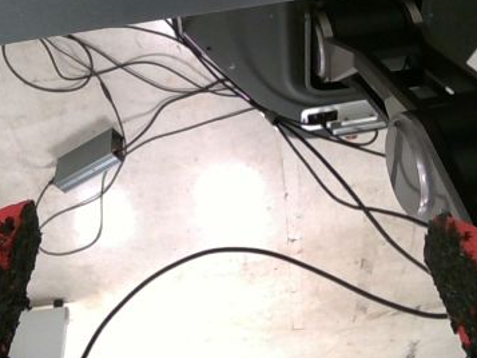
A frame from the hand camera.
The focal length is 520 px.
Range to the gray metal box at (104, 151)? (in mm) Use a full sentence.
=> From where the picture was taken, the gray metal box at (104, 151) is about 1503 mm away.
